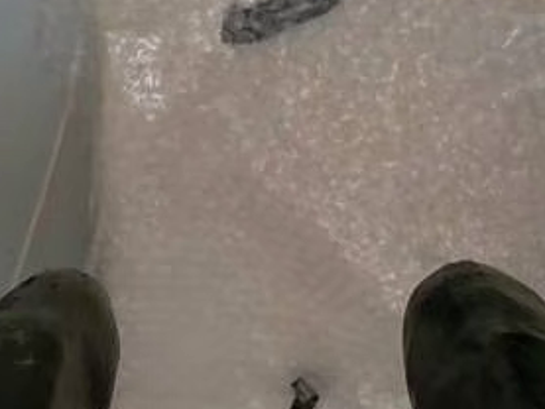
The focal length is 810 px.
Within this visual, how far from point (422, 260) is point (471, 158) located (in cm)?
5.6

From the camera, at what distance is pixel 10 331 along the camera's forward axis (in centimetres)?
7.4

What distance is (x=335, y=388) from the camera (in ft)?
1.46

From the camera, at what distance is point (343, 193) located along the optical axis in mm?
389

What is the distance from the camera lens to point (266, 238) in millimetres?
403

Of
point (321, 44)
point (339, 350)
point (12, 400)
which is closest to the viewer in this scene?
point (12, 400)

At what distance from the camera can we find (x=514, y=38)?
359mm

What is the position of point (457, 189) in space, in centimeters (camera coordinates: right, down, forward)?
(8.7, -0.6, 38.6)

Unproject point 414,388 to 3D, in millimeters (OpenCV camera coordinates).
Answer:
(18, 24, 104)

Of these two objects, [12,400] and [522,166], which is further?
[522,166]

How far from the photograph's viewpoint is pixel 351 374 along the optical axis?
0.44 m

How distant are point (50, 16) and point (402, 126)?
0.557 ft

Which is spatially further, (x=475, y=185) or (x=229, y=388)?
(x=229, y=388)

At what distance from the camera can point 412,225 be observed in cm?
39.4

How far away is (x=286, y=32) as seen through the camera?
359mm

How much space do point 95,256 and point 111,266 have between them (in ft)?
0.03

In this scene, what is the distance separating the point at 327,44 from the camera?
0.36 m

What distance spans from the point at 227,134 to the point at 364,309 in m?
0.12

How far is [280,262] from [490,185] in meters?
0.11

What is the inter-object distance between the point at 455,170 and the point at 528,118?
0.126 feet

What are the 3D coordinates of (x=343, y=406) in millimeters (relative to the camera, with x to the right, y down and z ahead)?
(40, 115, 453)

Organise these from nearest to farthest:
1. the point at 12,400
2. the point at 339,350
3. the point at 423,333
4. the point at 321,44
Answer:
the point at 12,400 → the point at 423,333 → the point at 321,44 → the point at 339,350
